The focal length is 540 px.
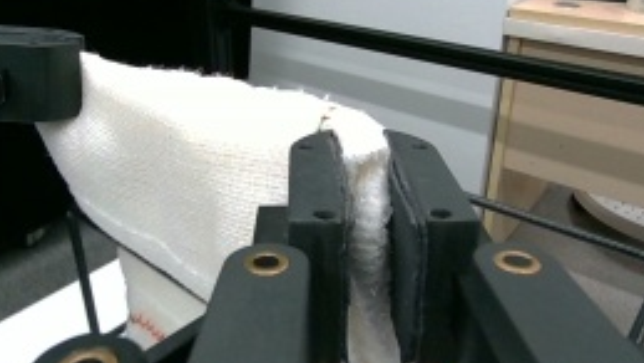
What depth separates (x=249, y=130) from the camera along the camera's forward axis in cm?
12.4

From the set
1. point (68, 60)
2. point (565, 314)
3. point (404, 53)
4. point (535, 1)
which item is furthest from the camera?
point (535, 1)

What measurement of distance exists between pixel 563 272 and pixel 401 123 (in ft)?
4.886

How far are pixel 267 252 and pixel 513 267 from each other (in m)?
0.033

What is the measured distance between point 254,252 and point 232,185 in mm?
53

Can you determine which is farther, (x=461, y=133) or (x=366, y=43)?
(x=461, y=133)

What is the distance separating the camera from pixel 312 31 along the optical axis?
1.219 m

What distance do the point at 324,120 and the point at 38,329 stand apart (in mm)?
505

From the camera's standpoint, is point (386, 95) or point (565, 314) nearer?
point (565, 314)

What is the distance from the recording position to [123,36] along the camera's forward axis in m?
1.436

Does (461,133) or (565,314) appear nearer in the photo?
(565,314)

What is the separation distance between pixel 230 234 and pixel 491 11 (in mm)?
1260

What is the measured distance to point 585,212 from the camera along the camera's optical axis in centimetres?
181.1

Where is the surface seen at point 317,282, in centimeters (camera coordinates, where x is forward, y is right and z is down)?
(8.0, -0.1, 1.4)

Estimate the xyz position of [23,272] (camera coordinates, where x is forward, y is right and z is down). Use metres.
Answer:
(1.569, -0.868, 0.263)

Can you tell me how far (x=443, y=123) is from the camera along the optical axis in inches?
57.23

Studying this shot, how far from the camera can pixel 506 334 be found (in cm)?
6.3

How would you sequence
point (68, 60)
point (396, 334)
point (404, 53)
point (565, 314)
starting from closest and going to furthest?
point (565, 314)
point (396, 334)
point (68, 60)
point (404, 53)

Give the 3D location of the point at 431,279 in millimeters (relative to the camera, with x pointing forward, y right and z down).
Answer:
(81, 16, 14)

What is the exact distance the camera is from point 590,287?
151.1 cm

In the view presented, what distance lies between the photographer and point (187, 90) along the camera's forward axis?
146 mm

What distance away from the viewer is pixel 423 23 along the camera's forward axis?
1.356 metres

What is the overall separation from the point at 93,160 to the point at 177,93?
0.125 ft
